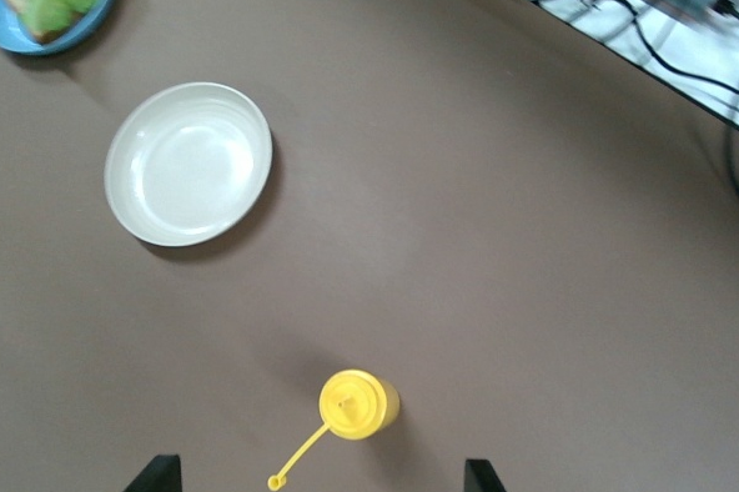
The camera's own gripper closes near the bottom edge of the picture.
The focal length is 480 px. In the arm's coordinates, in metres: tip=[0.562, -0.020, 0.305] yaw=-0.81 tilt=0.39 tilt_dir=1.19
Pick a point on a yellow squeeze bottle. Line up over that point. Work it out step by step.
Yellow squeeze bottle: pixel (360, 403)
Spot straight below the gripper: (401, 430)
Gap right in the image ≈ -0.015 m
Gap up in the image ≈ 0.024 m
Image right, in the arm's axes = (cos(yaw), sin(yaw)) = (cos(-0.81), sin(-0.81)) = (0.689, -0.724)
Image up, in the arm's axes = (-sin(yaw), cos(yaw)) = (0.724, 0.689)
Move = gap right × image right + gap up × image up = -0.015 × (0.689, -0.724) + 0.024 × (0.724, 0.689) = (0.007, 0.027) m
Goal = tip + move = (0.562, -0.020) + (0.007, 0.027) = (0.569, 0.007) m
Length of the move = √(0.007² + 0.027²) = 0.028 m
Lined up to begin with (within 0.02 m)? 0.028 ≥ 0.02, so no
